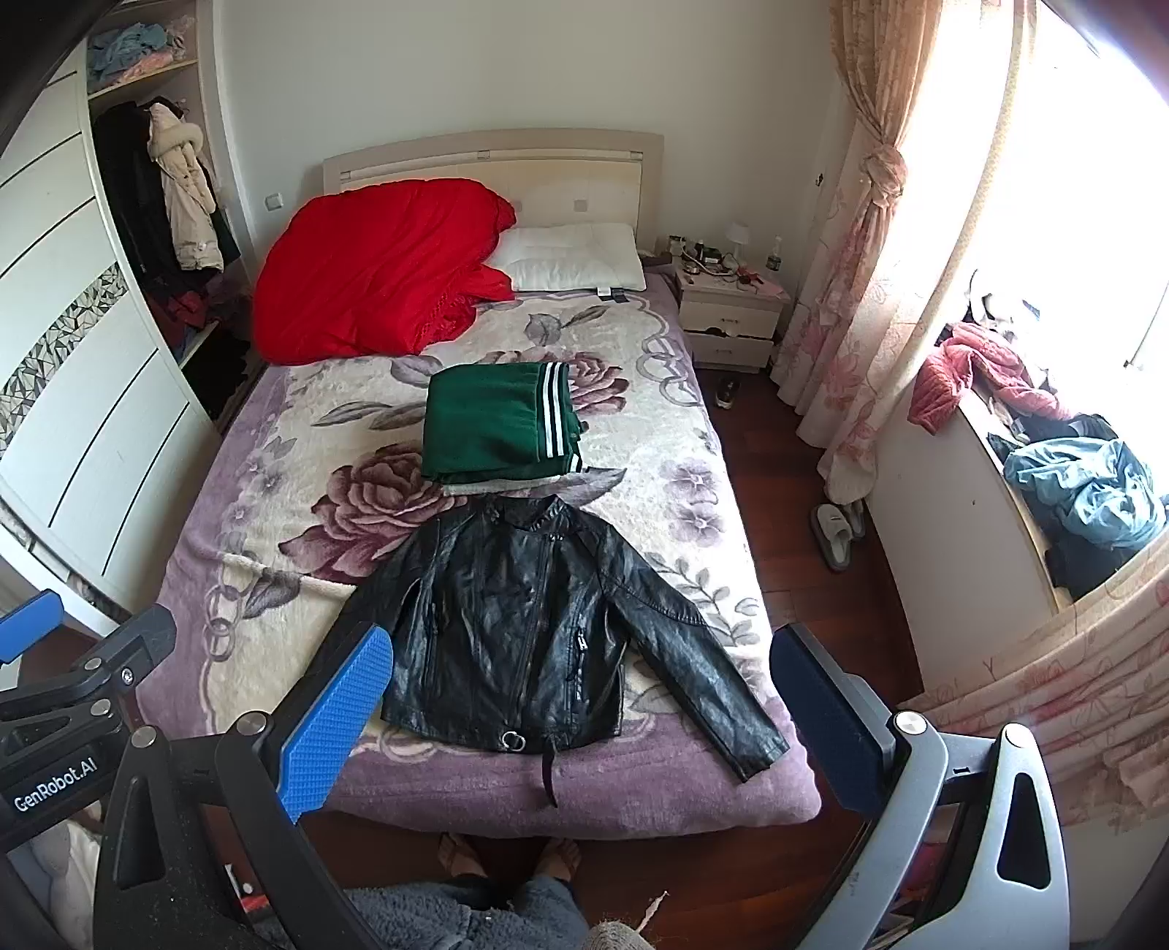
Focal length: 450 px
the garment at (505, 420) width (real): 336 millimetres
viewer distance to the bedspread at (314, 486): 989 millimetres
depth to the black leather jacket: 858 millimetres
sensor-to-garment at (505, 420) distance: 924 millimetres
